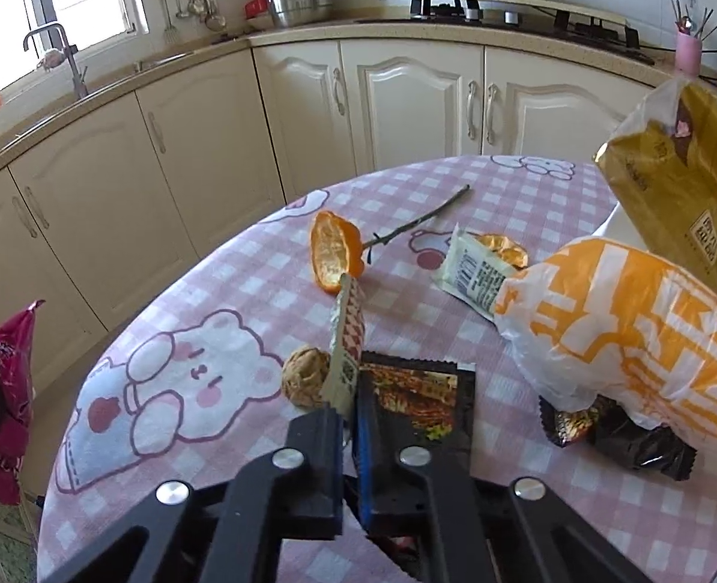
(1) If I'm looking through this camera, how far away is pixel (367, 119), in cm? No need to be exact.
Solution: Estimated at 93 centimeters.
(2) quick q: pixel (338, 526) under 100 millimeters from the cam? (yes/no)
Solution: yes
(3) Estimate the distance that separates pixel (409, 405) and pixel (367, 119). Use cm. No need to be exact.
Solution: Approximately 94 centimeters.
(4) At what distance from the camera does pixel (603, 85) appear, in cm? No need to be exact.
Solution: It's roughly 49 centimeters from the lens.
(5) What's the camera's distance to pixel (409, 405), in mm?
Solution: About 141 millimeters.
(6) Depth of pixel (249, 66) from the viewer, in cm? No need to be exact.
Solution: About 104 centimeters.
